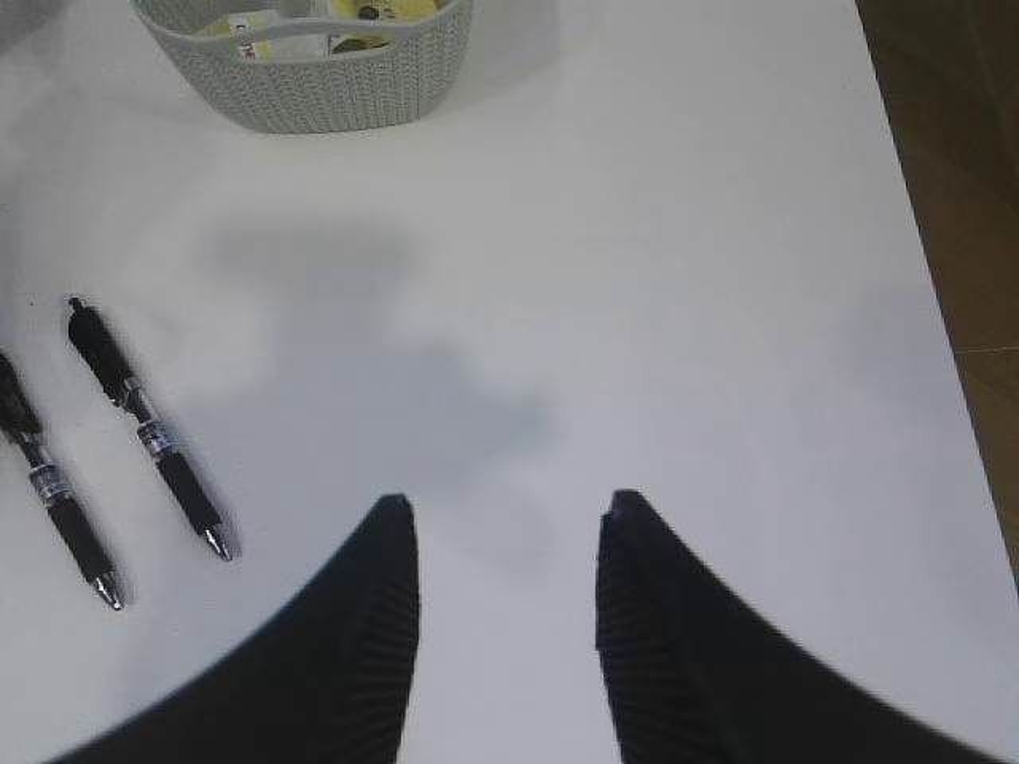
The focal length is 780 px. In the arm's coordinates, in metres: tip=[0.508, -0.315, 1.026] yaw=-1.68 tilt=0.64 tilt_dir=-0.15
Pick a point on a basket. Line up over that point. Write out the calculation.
Basket: at (319, 72)
Where the gripper would land: (480, 517)
Gap right in the image ≈ -0.071 m
Gap up in the image ≈ 0.194 m
Image right, in the arm's axes = (cos(yaw), sin(yaw)) = (cos(-1.68), sin(-1.68)) = (-0.109, -0.994)
Image up, in the arm's axes = (-sin(yaw), cos(yaw)) = (0.994, -0.109)
Move = gap right * image right + gap up * image up = -0.071 * (-0.109, -0.994) + 0.194 * (0.994, -0.109) = (0.201, 0.049) m
New position = tip + move = (0.508, -0.315) + (0.201, 0.049) = (0.709, -0.266) m
Distance to move = sqrt(0.201^2 + 0.049^2) = 0.207 m
Lined up to begin with (within 0.02 m)? 0.207 >= 0.02, so no
